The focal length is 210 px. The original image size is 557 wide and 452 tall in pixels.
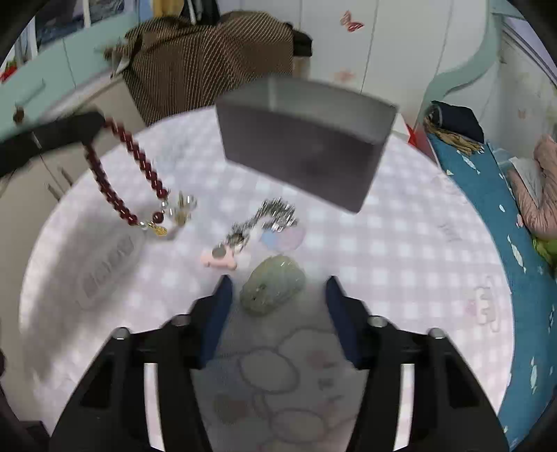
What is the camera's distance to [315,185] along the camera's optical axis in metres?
0.167

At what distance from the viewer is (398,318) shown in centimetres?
11.7

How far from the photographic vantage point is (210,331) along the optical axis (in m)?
0.078

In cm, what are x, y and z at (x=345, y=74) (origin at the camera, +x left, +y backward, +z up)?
(-38.3, -95.7, 86.4)

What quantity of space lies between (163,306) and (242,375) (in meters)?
0.069

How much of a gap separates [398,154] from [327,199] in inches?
5.16

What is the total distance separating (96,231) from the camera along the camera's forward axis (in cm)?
15.9

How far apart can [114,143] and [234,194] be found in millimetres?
784

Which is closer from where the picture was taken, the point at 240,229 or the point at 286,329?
the point at 286,329

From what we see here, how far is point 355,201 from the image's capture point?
0.155 metres

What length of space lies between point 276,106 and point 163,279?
15.0cm

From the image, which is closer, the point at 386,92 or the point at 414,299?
the point at 414,299

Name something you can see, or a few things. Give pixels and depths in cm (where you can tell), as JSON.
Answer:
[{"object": "jade pendant", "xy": [273, 283], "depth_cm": 13.0}, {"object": "red bead bracelet", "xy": [130, 174]}]

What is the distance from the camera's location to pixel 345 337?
0.264ft

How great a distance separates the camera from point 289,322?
0.120 metres

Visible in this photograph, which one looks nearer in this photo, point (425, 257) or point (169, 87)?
point (425, 257)

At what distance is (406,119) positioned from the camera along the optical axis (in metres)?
1.016

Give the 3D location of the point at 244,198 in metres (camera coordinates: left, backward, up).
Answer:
(0.028, -0.178, 0.024)
